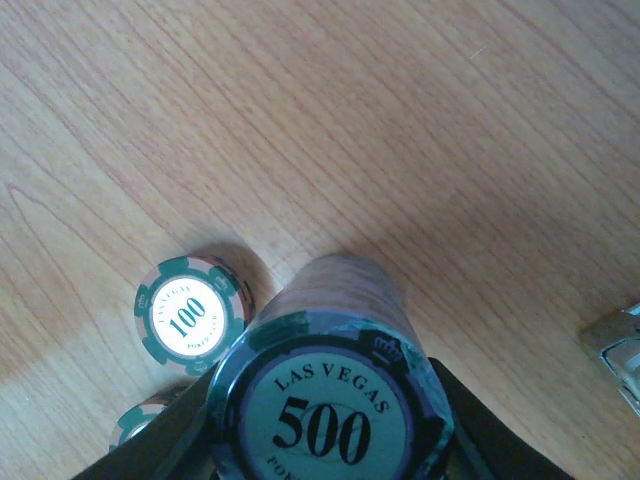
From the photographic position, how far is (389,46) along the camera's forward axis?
124mm

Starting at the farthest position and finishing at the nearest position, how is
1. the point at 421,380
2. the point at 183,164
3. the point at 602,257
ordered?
the point at 183,164 > the point at 602,257 > the point at 421,380

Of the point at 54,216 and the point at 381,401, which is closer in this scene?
the point at 381,401

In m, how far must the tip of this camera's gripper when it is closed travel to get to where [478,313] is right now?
0.057

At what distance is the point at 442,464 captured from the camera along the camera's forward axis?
7.0 cm

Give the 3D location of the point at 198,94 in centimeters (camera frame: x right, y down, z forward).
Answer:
(-4.3, -5.1, 13.7)

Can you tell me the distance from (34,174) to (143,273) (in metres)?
0.060

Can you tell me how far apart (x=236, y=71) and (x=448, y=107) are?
0.072 metres

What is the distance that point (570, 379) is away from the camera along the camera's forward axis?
0.120 metres

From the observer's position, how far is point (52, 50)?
14.6cm

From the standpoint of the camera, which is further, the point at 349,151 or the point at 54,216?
the point at 54,216

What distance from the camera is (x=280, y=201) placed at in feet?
0.438

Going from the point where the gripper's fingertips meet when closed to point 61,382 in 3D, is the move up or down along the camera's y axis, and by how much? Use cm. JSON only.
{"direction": "down", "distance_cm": 2.4}

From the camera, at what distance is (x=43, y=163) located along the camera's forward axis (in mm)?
150

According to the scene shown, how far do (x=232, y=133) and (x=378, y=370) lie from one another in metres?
0.098

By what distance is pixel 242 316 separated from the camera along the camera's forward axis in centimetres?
12.4

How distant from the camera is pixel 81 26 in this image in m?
0.144

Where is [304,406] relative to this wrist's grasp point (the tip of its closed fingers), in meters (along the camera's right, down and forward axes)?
(-0.004, -0.004, -0.025)

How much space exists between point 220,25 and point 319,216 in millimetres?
74

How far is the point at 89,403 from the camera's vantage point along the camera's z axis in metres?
0.154

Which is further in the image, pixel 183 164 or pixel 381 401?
pixel 183 164

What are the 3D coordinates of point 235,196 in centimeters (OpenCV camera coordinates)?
(-3.0, -1.5, 13.6)

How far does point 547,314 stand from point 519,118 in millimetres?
61

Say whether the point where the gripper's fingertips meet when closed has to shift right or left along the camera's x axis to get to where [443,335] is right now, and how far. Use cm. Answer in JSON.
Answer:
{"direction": "right", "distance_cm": 3.9}

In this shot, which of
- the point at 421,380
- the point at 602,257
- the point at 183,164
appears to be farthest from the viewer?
the point at 183,164

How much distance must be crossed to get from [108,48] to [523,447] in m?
0.170

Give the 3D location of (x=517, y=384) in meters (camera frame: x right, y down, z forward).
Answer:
(0.062, 0.046, 0.123)
